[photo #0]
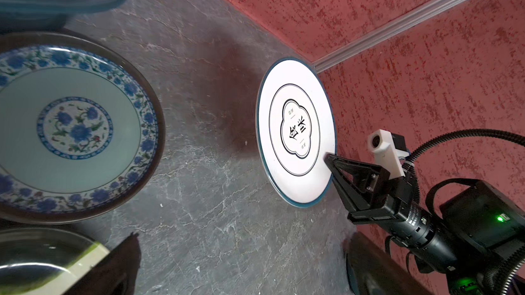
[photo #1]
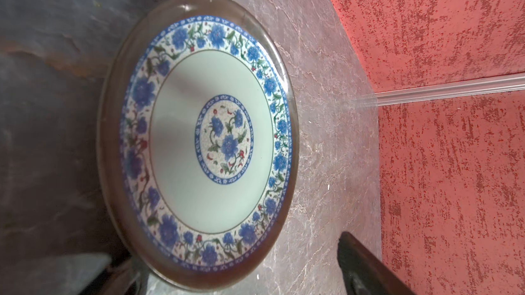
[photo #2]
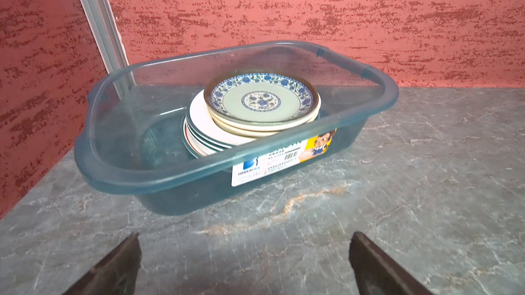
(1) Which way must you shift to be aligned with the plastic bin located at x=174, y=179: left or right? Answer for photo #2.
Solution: left
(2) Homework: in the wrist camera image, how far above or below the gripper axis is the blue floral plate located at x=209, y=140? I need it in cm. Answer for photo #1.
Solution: up 2.3 cm
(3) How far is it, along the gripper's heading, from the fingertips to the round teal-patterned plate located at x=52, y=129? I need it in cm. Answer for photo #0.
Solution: 9.6 cm
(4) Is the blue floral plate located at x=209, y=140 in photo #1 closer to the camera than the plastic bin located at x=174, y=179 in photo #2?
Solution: yes
